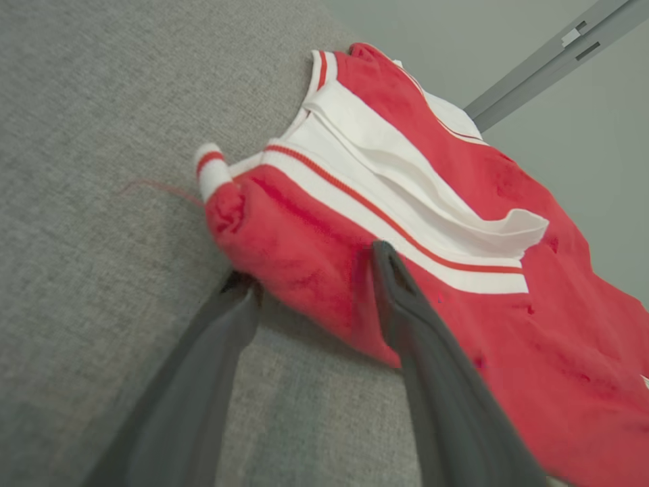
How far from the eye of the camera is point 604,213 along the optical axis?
643 millimetres

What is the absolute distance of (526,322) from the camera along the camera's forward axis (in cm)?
16.0

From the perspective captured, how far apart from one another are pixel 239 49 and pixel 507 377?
0.583 ft

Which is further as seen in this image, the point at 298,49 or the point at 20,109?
the point at 298,49

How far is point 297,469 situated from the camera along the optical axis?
3.35 inches

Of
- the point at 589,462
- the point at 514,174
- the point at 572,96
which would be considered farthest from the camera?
the point at 572,96

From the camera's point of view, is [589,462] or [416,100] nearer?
[589,462]

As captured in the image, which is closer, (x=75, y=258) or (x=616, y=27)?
(x=75, y=258)

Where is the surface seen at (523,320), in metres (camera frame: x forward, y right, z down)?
(0.160, 0.093, 0.036)

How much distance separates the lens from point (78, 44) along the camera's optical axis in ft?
0.308

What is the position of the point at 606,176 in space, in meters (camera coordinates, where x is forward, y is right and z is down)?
(0.590, 0.495, -0.118)

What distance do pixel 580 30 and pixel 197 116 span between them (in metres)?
0.576

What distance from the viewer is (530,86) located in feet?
1.687

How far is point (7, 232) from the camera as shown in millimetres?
67

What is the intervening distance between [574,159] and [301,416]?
27.04 inches

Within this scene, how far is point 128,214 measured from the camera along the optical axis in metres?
0.083

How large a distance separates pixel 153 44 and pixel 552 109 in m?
0.615

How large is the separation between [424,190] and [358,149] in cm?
3.7

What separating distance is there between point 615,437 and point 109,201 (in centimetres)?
23.0

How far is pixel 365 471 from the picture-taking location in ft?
0.316

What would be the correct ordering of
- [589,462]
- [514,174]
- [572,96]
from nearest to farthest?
[589,462] < [514,174] < [572,96]

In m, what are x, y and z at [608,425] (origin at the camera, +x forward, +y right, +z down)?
(0.159, 0.134, 0.086)

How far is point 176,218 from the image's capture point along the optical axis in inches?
3.57
